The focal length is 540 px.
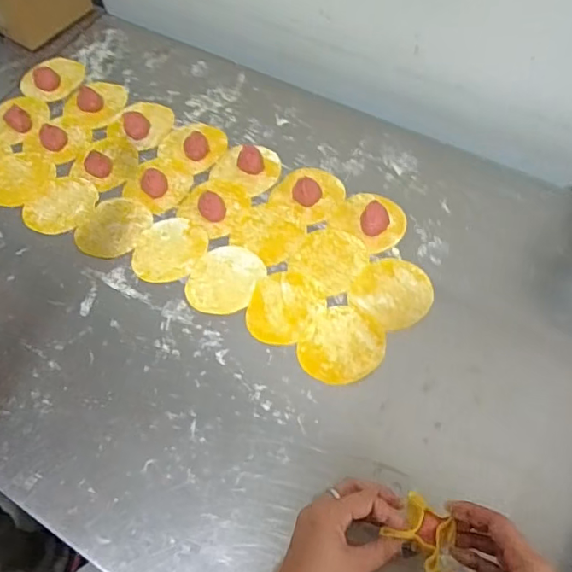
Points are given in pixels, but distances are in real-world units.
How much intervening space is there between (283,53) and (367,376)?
1.505 feet

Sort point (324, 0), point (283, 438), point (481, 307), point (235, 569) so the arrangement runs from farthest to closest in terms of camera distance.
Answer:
point (324, 0) > point (481, 307) > point (283, 438) > point (235, 569)

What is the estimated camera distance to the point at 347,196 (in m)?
0.653

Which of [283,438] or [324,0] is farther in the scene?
[324,0]

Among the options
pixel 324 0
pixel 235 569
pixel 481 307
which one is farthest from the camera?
pixel 324 0

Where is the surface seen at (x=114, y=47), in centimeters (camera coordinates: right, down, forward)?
(-25.6, -35.7, 81.0)

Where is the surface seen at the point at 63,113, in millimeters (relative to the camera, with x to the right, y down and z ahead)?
(-306, -236, 745)

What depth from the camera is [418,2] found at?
62.7 centimetres

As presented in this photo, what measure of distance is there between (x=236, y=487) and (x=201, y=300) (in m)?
0.201

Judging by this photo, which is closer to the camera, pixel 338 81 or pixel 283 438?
pixel 283 438

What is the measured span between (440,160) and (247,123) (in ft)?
0.843

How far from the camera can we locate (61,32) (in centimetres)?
82.5

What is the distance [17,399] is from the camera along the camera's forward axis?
0.549m

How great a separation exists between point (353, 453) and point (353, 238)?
0.244m

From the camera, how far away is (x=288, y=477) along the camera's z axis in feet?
1.655

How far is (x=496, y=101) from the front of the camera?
64.2 cm

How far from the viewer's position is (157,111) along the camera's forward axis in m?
0.738

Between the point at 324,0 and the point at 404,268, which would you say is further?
the point at 324,0

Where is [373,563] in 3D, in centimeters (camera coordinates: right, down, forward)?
(6.7, 21.1, 41.2)

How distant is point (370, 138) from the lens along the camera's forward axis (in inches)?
27.63

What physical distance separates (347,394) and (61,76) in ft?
1.985

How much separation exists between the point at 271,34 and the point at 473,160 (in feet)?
1.049

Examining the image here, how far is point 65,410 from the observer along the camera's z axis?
547 mm
